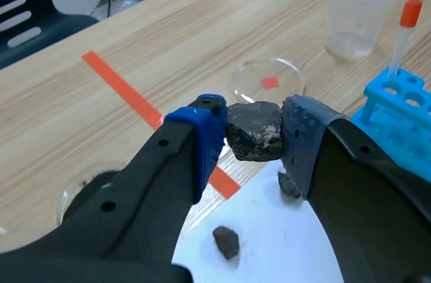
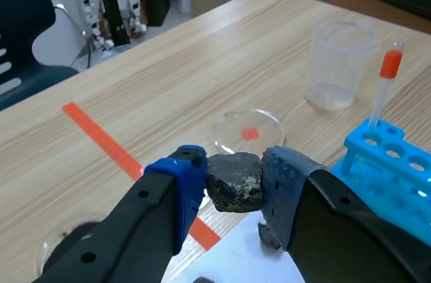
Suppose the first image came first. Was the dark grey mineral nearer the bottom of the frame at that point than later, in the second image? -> No.
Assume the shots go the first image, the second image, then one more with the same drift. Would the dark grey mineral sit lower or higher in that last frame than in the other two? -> Lower.
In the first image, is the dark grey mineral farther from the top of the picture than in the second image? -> No.
